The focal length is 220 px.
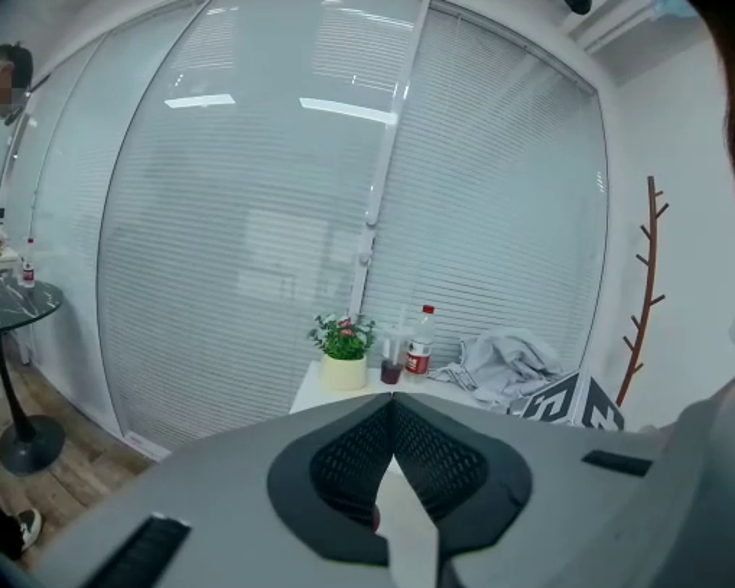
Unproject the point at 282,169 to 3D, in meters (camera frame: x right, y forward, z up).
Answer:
(-0.262, 0.581, 0.367)

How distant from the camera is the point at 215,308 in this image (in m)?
0.632

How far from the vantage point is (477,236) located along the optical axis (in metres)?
0.643

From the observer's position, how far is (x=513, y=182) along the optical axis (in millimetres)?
622

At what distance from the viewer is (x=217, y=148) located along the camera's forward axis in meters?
0.558

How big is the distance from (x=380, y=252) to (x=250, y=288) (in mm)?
407

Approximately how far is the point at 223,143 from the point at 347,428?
2.804ft

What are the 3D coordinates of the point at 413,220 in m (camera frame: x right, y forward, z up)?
(0.138, 0.628, 0.225)

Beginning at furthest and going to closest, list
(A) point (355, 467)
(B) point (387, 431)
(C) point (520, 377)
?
(C) point (520, 377) > (B) point (387, 431) > (A) point (355, 467)

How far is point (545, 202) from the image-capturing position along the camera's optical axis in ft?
2.086

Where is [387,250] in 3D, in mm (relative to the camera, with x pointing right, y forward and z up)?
(59, 637, 130)

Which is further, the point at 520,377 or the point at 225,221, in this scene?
the point at 225,221

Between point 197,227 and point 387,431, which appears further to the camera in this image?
point 197,227

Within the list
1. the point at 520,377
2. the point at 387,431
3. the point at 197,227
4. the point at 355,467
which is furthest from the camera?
the point at 197,227

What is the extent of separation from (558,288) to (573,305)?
14.7 cm

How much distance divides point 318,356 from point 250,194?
21.04 inches

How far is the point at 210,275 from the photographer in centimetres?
61.7

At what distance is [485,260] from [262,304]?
72.8cm

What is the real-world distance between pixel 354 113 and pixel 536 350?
925 mm

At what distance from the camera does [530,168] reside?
0.615 metres

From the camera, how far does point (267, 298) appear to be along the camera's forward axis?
635mm

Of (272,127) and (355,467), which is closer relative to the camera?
(355,467)

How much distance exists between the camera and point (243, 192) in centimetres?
58.7
